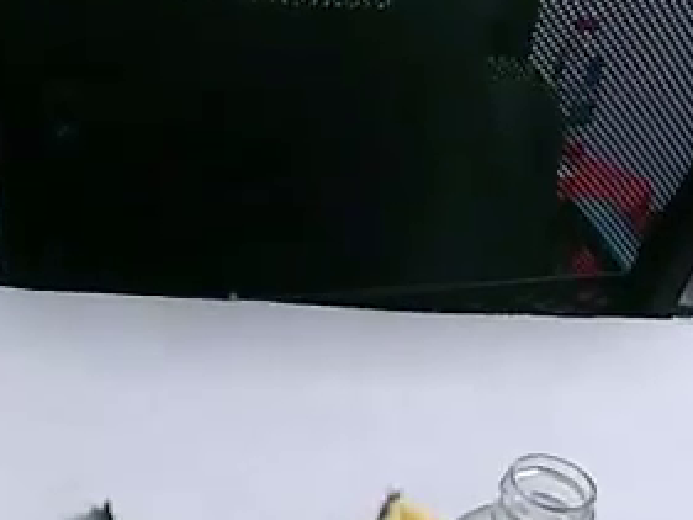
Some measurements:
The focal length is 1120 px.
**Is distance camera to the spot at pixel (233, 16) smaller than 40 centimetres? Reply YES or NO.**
NO

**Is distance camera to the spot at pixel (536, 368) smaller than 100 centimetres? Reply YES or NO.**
YES

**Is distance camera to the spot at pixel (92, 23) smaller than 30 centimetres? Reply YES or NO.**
NO

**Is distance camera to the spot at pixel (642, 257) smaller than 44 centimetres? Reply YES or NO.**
NO

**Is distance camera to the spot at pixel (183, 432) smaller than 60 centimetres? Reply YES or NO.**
YES

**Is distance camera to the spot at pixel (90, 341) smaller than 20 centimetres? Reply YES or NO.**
NO

